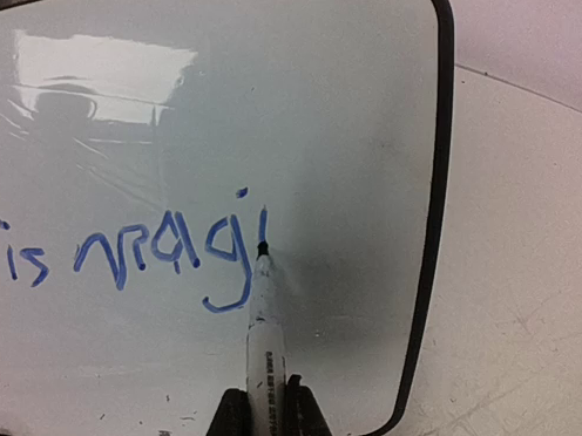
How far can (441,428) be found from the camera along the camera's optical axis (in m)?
0.209

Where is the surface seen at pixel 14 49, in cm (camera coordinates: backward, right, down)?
(-9.4, -8.2, -5.0)

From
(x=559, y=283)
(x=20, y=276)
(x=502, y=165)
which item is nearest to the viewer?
(x=20, y=276)

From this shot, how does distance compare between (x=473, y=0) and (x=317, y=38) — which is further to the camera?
(x=473, y=0)

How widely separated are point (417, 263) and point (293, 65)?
79 mm

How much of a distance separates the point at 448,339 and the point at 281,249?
0.170m

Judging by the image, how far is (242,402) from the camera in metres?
0.083

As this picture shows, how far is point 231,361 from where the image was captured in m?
0.148

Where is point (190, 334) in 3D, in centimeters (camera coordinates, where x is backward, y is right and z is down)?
(-14.2, -3.6, 4.3)

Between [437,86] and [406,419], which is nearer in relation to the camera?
[437,86]

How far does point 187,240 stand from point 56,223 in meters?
0.045

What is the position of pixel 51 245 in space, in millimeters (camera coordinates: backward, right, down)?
(-121, -82, 10)

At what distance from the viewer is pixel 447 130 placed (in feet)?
0.393

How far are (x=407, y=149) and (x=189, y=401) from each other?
13.2 centimetres

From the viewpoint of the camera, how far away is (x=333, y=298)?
0.461 feet

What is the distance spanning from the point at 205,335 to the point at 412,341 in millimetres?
81

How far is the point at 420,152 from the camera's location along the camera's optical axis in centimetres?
12.2

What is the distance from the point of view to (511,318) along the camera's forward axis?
0.252 m

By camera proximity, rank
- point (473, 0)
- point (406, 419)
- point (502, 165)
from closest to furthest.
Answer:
1. point (406, 419)
2. point (502, 165)
3. point (473, 0)

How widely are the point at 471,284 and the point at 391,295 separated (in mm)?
156

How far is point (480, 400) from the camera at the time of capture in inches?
8.61

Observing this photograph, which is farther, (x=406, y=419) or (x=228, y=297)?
(x=406, y=419)

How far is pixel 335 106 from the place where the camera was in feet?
0.374
